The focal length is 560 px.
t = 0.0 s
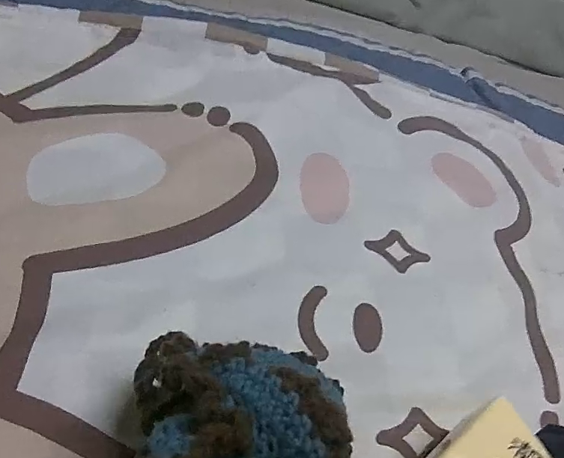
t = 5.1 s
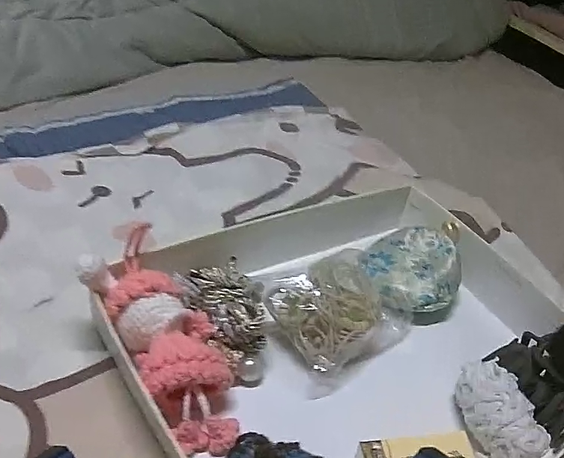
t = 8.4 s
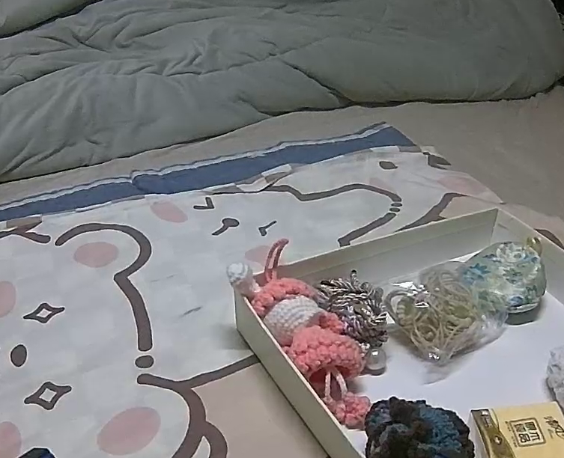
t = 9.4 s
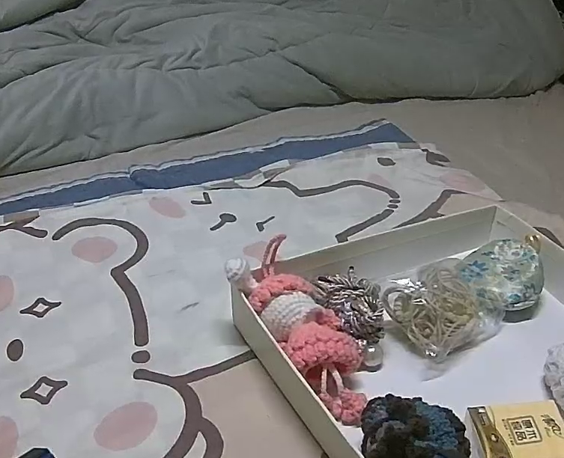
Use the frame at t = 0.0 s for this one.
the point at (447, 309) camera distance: 26.3 centimeters
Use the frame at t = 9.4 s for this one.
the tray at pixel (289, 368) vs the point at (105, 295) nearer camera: The tray at pixel (289, 368)
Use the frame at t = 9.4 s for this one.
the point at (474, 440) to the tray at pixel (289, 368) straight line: 13.9 centimeters
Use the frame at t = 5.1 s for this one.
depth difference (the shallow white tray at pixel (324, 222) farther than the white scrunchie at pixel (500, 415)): 15.7 centimeters
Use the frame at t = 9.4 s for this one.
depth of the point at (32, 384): 38.3 centimeters
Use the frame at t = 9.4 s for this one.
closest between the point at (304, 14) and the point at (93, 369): The point at (93, 369)
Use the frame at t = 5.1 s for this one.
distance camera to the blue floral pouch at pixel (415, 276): 43.4 centimeters
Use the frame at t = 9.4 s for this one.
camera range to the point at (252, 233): 58.3 centimeters
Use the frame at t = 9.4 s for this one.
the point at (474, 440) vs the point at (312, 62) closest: The point at (474, 440)
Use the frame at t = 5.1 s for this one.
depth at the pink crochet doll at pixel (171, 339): 32.9 centimeters
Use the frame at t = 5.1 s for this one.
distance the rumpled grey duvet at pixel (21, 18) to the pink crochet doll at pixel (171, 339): 56.6 centimeters
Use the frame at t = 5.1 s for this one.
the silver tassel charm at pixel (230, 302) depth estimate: 37.2 centimeters
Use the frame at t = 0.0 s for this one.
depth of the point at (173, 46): 32.3 centimeters
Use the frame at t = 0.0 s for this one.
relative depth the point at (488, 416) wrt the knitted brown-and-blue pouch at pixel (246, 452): 6.3 centimeters
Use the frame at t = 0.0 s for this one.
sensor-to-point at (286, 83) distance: 33.3 centimeters
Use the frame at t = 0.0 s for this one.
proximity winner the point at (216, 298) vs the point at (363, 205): The point at (216, 298)
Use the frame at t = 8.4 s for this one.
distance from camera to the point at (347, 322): 42.9 centimeters
